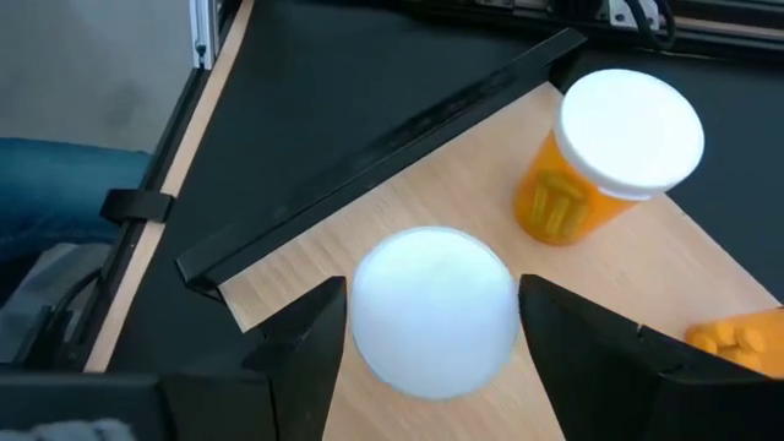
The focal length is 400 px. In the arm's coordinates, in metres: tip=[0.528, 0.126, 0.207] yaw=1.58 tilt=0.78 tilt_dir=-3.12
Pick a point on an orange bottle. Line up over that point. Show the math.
Orange bottle: at (431, 312)
Spot straight below the gripper: (431, 290)
Gap right in the image ≈ -0.001 m
Gap up in the image ≈ -0.008 m
Image right, in the arm's axes = (cos(yaw), sin(yaw)) = (cos(1.58), sin(1.58)) = (-0.009, 1.000)
Image up, in the arm's axes = (-sin(yaw), cos(yaw)) = (-1.000, -0.009)
Move = gap right · image right + gap up · image up = -0.001 · (-0.009, 1.000) + (-0.008) · (-1.000, -0.009) = (0.008, -0.001) m
Target = tip + move = (0.528, 0.126) + (0.008, -0.001) = (0.536, 0.125) m
Distance to move = √(0.008² + (-0.001)²) = 0.008 m
Lined up before the move (within 0.02 m)? 0.008 < 0.02, so yes
